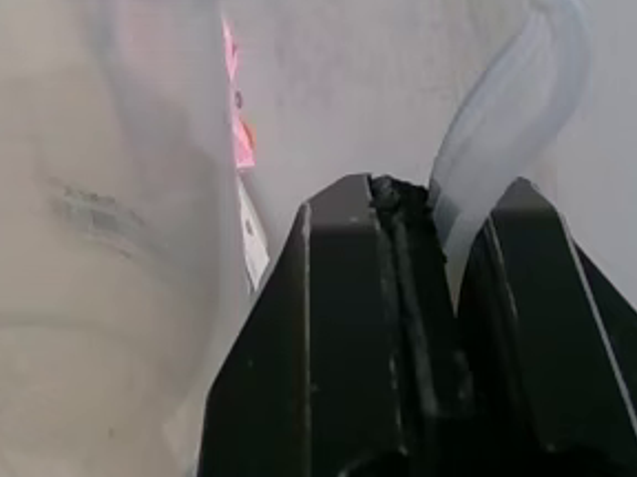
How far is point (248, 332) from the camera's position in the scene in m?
0.07

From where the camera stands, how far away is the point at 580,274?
0.07 metres

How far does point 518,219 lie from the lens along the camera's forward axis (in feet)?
0.23

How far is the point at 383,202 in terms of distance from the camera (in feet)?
0.25

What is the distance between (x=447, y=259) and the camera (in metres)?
0.07
